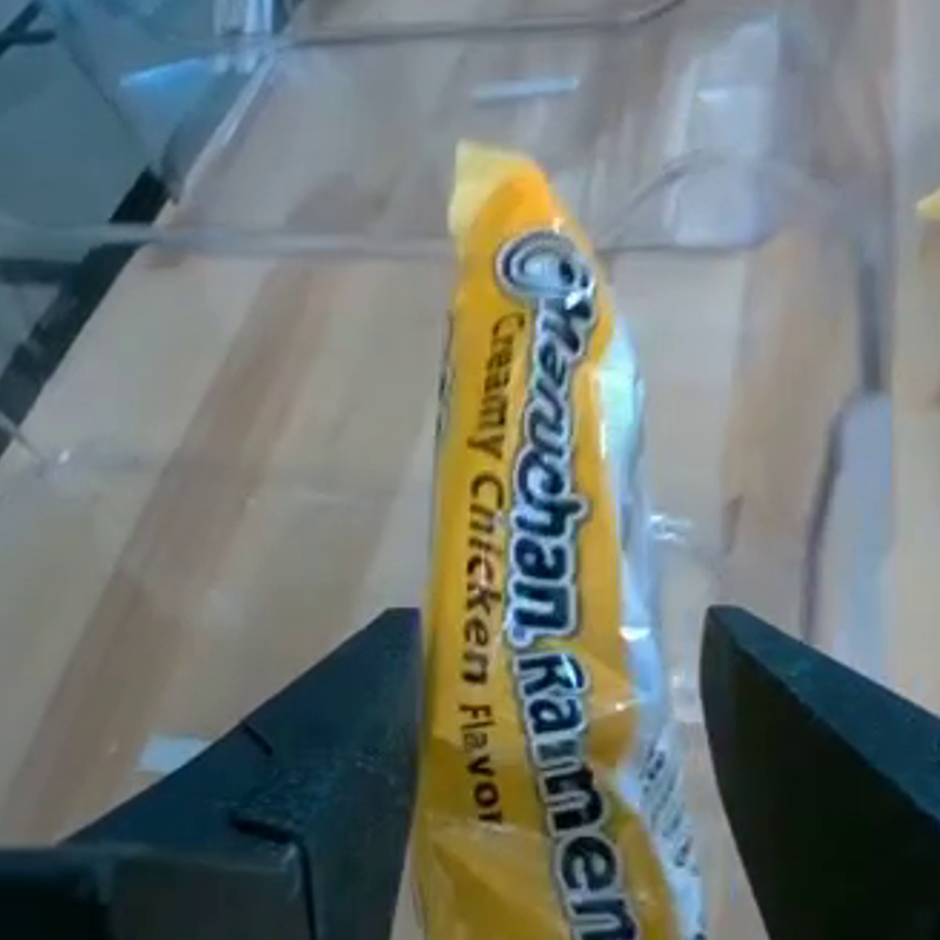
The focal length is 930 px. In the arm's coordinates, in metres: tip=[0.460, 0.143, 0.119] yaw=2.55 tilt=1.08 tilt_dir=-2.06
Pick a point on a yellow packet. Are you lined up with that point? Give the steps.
Yellow packet: pixel (554, 852)
Where the gripper would land if it went straight down: (583, 659)
Gap right in the picture ≈ -0.003 m
Gap up in the picture ≈ -0.024 m
Picture right, in the arm's axes = (cos(yaw), sin(yaw)) = (cos(2.55), sin(2.55)) = (-0.830, 0.558)
Picture up, in the arm's axes = (-sin(yaw), cos(yaw)) = (-0.558, -0.830)
Move = gap right × picture right + gap up × picture up = -0.003 × (-0.830, 0.558) + (-0.024) × (-0.558, -0.830) = (0.016, 0.018) m
New position = tip + move = (0.460, 0.143) + (0.016, 0.018) = (0.476, 0.161) m
Distance to move = √(0.016² + 0.018²) = 0.024 m
Lined up (within 0.02 m)? 0.024 ≥ 0.02, so no
